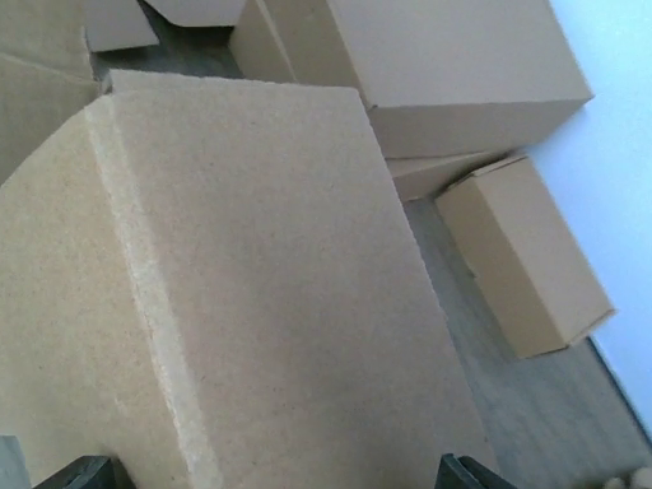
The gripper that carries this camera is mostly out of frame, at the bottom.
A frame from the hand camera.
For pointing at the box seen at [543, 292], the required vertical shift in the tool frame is down.
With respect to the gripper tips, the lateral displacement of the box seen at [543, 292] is 0.244 metres right.
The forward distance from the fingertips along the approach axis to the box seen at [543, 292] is 0.343 metres.
